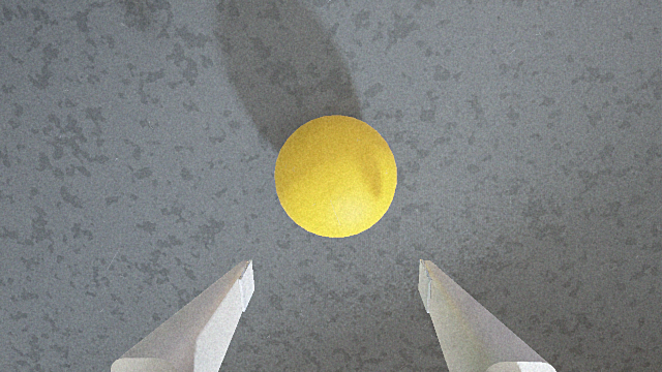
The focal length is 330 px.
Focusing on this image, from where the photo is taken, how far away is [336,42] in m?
0.195

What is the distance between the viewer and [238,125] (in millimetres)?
212

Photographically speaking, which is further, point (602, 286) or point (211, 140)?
point (602, 286)

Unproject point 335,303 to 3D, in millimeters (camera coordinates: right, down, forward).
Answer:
(3, 88, 250)

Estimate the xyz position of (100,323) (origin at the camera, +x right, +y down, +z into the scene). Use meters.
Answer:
(-0.181, 0.108, 0.263)

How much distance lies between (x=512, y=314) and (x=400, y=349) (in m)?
0.088

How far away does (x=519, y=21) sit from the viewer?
0.619 feet

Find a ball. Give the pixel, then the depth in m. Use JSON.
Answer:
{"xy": [335, 176], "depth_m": 0.152}

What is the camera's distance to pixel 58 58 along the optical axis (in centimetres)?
20.3

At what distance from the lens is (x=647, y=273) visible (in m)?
0.235

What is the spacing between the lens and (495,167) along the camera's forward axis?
0.705 ft

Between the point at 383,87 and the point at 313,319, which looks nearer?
the point at 383,87

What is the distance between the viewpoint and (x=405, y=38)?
0.634ft

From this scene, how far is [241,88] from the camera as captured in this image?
0.205 metres

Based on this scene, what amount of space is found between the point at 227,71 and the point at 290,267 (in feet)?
0.452

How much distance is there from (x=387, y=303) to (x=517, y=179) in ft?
0.411
